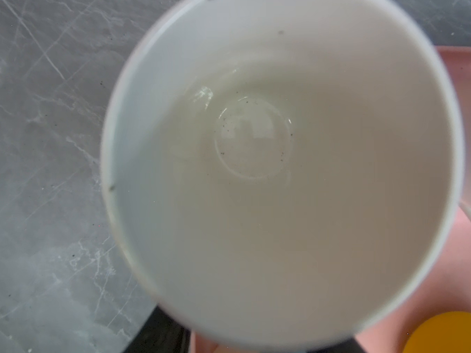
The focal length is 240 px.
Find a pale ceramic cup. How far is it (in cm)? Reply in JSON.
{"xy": [289, 292], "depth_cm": 6.9}
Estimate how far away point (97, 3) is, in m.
0.15
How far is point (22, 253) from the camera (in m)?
0.16
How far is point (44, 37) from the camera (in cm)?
15.2
